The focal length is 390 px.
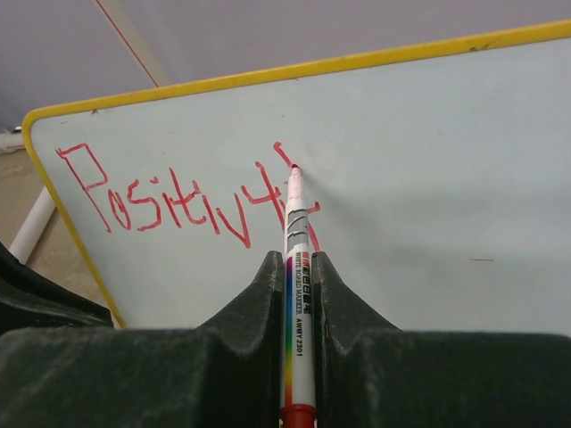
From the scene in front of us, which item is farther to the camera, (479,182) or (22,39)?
(22,39)

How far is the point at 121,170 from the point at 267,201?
0.098 meters

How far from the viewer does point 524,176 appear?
0.572 feet

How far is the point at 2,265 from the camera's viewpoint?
0.275m

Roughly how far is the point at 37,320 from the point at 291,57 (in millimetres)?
427

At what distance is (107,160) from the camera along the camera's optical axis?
249mm

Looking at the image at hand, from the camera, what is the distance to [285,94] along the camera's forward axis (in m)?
0.193

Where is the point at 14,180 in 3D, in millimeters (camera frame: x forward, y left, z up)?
(652, 444, 55)

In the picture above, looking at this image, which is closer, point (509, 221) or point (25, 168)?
point (509, 221)

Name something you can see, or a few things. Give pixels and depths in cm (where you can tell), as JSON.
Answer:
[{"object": "marker", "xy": [293, 205]}, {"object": "board", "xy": [472, 160], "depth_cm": 17.9}]

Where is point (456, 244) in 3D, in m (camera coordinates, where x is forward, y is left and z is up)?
(0.200, -0.091, -0.016)

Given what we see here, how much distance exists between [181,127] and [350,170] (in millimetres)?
97

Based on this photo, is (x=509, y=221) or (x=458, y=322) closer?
(x=509, y=221)

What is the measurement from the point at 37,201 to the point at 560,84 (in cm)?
62.7

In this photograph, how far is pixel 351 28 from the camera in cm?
47.7

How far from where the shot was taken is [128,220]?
10.55 inches

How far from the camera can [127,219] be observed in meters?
0.268

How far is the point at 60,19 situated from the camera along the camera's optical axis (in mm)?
541
